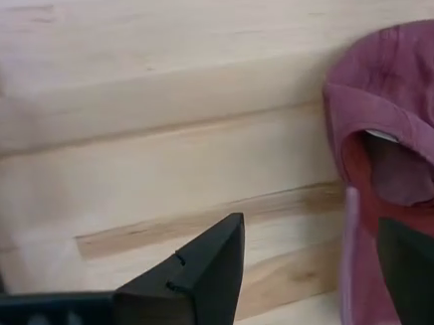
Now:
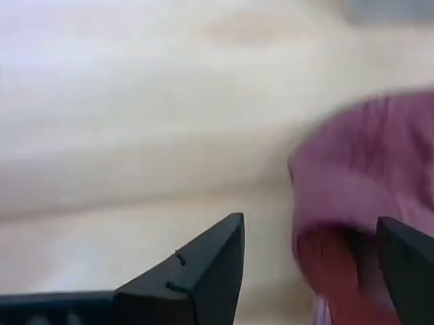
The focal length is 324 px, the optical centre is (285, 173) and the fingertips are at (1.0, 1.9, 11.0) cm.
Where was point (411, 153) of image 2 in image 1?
[416, 77]
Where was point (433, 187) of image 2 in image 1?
[429, 106]
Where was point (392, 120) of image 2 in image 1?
[402, 48]
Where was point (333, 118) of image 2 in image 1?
[355, 47]
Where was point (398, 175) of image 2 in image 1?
[403, 96]
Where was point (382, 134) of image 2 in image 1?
[394, 61]
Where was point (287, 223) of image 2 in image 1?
[318, 136]
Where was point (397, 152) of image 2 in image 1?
[403, 76]
